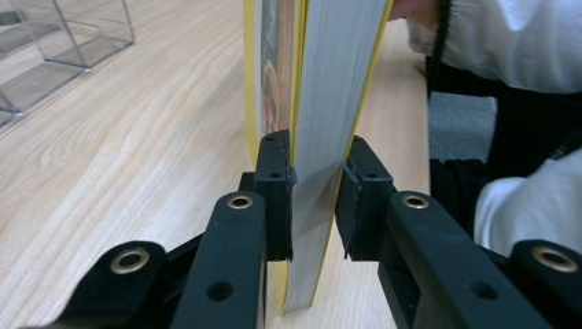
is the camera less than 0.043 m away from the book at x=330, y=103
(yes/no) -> no
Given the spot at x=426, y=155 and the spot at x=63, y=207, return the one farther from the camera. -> the spot at x=426, y=155
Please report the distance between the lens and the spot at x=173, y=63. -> about 0.33 m
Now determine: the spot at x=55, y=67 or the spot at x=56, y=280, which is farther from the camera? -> the spot at x=55, y=67
